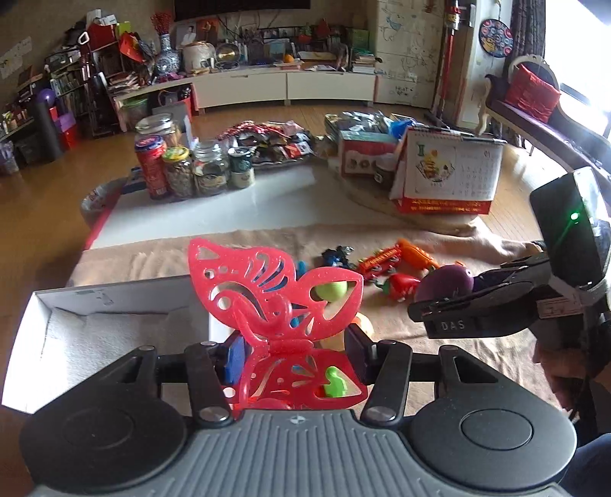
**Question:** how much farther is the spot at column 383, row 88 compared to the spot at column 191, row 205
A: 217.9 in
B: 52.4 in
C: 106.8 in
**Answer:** B

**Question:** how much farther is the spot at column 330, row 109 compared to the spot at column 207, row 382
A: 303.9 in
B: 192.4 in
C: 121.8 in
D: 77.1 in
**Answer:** D

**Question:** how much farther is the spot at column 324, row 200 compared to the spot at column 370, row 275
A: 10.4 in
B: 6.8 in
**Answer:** B

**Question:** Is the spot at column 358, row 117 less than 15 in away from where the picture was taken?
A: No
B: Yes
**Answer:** A

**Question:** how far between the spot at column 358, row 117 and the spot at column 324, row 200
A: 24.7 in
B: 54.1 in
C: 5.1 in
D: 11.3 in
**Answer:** D

